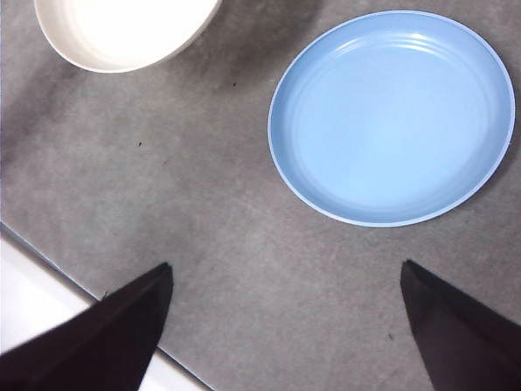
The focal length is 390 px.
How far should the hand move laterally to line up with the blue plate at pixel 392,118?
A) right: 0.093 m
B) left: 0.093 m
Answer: A)
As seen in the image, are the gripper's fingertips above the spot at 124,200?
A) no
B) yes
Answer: A)
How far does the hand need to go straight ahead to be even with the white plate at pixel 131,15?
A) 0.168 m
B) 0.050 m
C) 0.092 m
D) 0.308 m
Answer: D)
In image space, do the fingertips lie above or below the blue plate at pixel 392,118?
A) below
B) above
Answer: A)
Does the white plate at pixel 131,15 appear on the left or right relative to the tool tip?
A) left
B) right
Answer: A)
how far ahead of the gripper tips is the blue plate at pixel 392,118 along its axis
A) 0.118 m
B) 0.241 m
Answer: B)
